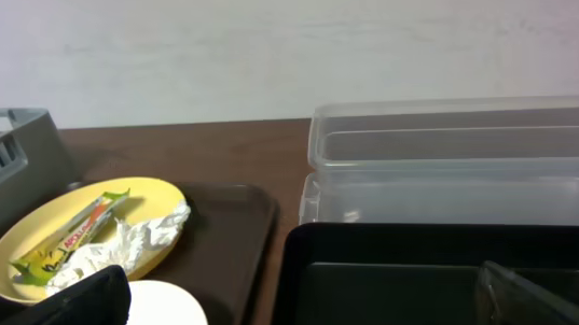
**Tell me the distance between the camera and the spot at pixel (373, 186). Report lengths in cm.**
37

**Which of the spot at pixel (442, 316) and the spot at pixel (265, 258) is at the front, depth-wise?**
spot at pixel (442, 316)

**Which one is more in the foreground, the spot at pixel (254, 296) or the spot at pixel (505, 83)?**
spot at pixel (254, 296)

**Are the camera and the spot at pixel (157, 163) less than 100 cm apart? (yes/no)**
Yes.

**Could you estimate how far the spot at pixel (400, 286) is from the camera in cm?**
29

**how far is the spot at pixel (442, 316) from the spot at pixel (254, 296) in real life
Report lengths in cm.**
15

